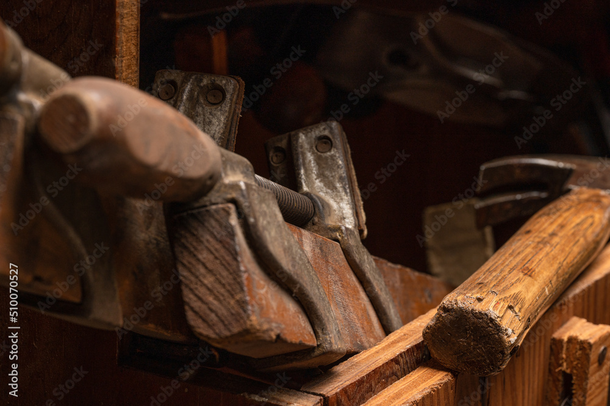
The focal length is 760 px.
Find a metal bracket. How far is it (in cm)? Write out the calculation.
Pixel: (276, 259)
Edges: (222, 151), (330, 362)
Apparent size = √((330 − 222)² + (362 − 151)²) = 237 px
Actual size ≈ 11.1 cm
Depth = focal length × actual size ÷ apparent size = 760 × 11.1 ÷ 237 = 35.6 cm
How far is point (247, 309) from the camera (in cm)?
32.7
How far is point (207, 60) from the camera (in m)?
0.478
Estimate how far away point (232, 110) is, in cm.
44.5
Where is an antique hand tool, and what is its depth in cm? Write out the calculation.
Pixel: (210, 190)
Edges: (56, 93), (400, 322)
Apparent size = √((400 − 56)² + (322 − 93)²) = 413 px
Actual size ≈ 17.7 cm
Depth = focal length × actual size ÷ apparent size = 760 × 17.7 ÷ 413 = 32.6 cm
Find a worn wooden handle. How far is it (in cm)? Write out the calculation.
Pixel: (128, 141)
Edges: (44, 106), (218, 177)
Apparent size = √((218 − 44)² + (177 − 106)²) = 188 px
Actual size ≈ 7.3 cm
Depth = focal length × actual size ÷ apparent size = 760 × 7.3 ÷ 188 = 29.5 cm
